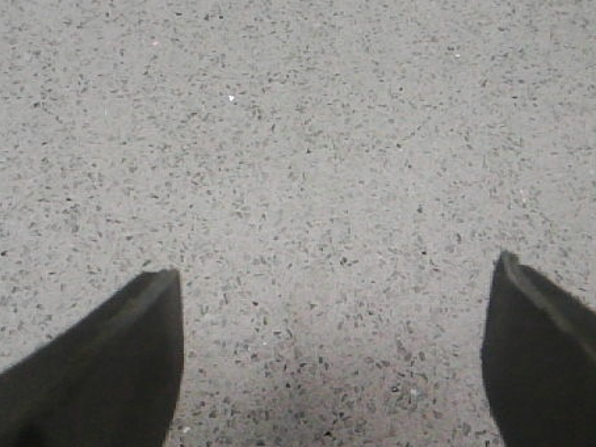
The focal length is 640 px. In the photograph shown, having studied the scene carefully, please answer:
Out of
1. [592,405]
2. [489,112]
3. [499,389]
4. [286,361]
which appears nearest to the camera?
[592,405]

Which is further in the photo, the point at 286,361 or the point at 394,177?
the point at 394,177

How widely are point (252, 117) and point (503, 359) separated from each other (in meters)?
0.202

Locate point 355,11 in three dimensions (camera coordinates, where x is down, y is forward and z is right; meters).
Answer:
(-0.109, 0.321, 0.029)

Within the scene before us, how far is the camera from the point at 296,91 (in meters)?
0.298

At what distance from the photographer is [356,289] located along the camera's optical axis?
25.7 centimetres

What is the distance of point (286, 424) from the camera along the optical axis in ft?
0.771

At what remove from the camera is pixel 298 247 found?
0.264 m

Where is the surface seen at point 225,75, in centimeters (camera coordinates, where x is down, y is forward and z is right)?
(-7.0, 30.0, -3.4)

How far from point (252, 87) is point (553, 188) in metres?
0.144

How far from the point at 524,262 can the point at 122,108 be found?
186mm

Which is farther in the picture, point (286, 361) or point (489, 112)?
point (489, 112)

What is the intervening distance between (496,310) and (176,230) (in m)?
0.175

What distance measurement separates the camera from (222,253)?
0.857ft

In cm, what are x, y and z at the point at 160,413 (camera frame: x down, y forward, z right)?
(3.1, 11.1, -2.2)

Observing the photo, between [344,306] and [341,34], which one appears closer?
[344,306]

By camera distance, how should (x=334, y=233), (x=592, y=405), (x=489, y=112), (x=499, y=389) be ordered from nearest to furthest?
(x=592, y=405), (x=499, y=389), (x=334, y=233), (x=489, y=112)

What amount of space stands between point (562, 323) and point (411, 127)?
0.210m

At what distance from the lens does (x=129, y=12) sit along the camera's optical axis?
31.4cm

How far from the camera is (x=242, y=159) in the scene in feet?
0.921

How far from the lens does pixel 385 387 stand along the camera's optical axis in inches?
9.50

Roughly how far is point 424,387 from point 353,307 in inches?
1.53

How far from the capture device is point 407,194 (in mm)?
276
